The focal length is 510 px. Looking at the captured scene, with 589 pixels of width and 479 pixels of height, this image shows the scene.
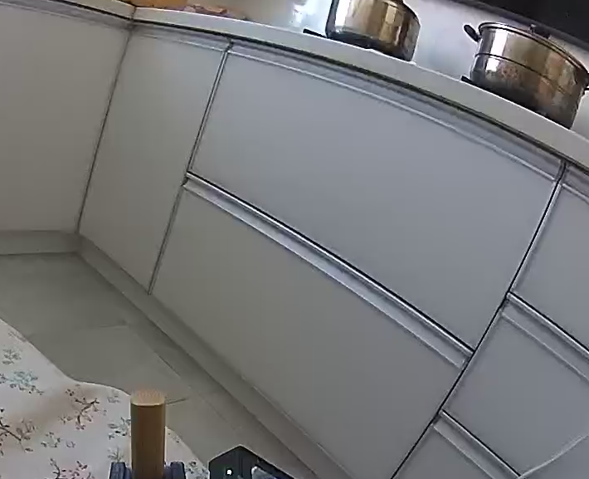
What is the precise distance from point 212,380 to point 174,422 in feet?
0.672

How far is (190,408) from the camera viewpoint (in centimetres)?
100.9

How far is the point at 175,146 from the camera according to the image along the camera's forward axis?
3.871 ft

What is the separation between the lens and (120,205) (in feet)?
4.279

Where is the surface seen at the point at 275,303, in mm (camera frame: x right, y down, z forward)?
(-38, 125, 1004)

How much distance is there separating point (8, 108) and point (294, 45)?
0.716 meters

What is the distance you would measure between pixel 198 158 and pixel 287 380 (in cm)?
52.3

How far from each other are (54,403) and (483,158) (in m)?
0.695

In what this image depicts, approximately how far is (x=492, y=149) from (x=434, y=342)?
0.319 meters

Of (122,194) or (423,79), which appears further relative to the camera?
(122,194)

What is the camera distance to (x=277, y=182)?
100.4cm

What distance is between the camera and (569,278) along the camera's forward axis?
68.0 cm

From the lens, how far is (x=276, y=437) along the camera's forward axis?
1.029 m

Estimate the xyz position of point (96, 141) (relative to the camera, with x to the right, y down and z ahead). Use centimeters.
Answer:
(-53.8, -29.3, 135.8)

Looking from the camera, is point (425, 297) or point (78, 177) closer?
point (425, 297)

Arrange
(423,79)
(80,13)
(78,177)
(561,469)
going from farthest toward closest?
(78,177) > (80,13) > (423,79) > (561,469)

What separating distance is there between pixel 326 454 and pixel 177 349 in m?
0.485

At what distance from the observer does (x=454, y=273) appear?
79.3 centimetres

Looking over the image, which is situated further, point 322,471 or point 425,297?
point 322,471

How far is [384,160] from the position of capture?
871mm

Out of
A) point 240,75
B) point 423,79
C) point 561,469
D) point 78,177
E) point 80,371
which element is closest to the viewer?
point 561,469

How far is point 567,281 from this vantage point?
68.1 centimetres

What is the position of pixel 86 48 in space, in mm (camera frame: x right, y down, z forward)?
(-504, -529, 1214)
